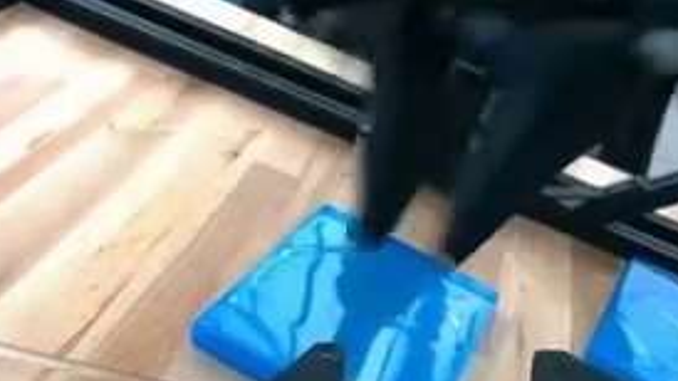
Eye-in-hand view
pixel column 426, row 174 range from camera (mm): 290
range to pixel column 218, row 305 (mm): 442
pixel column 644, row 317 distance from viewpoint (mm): 579
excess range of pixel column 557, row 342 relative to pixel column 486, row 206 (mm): 275
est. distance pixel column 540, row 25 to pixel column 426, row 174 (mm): 66
